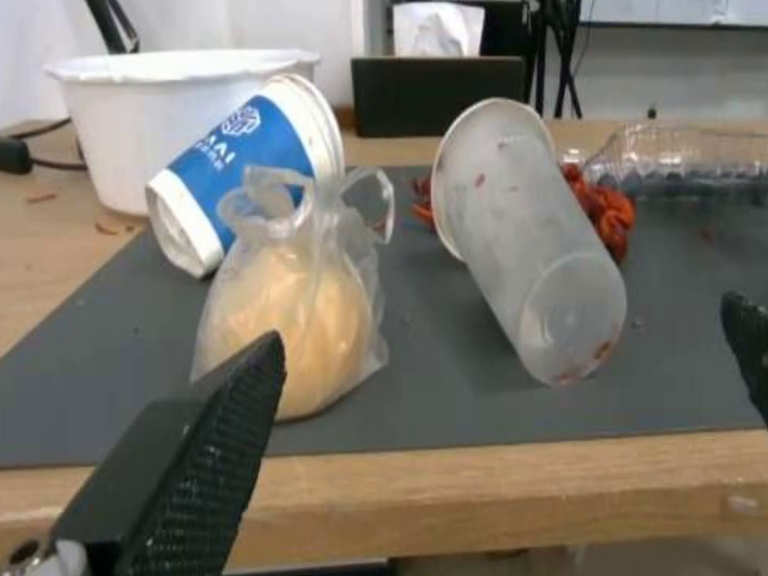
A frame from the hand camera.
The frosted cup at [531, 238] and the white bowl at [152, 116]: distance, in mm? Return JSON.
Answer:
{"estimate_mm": 311}
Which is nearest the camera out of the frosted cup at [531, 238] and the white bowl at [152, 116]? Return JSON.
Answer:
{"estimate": "frosted cup"}
